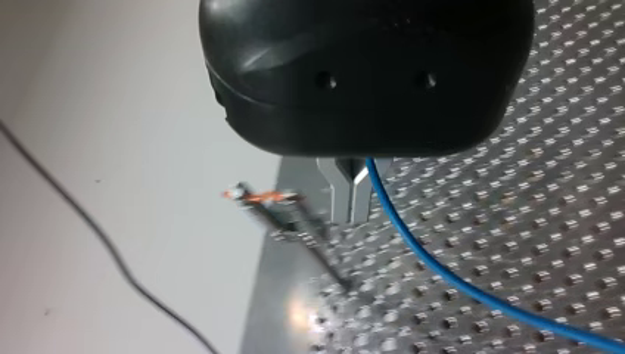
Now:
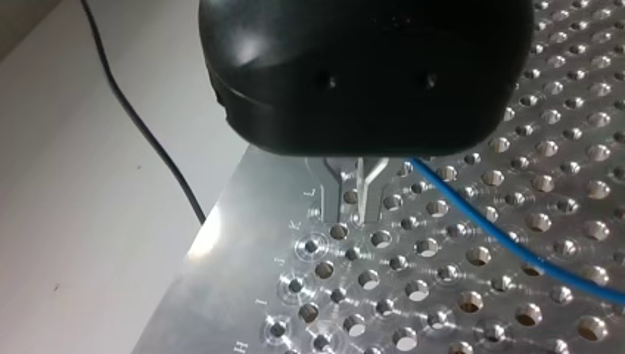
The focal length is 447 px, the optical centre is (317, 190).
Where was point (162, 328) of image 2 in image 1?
out of view
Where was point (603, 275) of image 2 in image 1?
out of view
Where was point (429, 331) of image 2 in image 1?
out of view
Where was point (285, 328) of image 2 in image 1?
out of view
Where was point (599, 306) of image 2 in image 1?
out of view
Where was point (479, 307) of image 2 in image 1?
out of view
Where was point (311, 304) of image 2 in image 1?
out of view
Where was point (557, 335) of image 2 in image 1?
out of view
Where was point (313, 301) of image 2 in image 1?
out of view
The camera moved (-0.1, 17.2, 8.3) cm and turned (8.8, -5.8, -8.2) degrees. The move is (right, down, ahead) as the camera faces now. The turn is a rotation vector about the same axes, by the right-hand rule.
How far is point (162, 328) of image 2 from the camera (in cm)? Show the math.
Match in image 1: out of view, so can't triangulate
Estimated depth ≈ 20.1 cm
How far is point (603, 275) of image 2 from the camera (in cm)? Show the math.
Match in image 1: out of view, so can't triangulate
Estimated depth ≈ 16.4 cm
